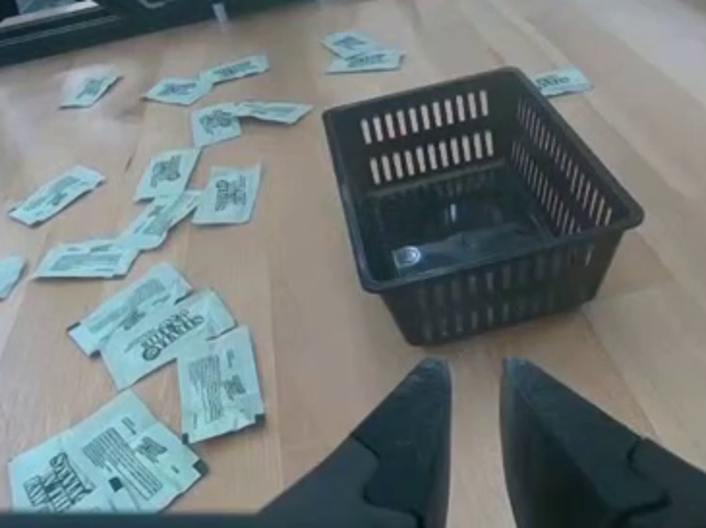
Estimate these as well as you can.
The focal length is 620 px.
how far do the fingers have to go forward to get to the black slotted bin at pixel (490, 209)
Use cm. Answer: 24.4
From the wrist camera view, is the black slotted bin at pixel (490, 209) on the gripper's left side? Answer: No
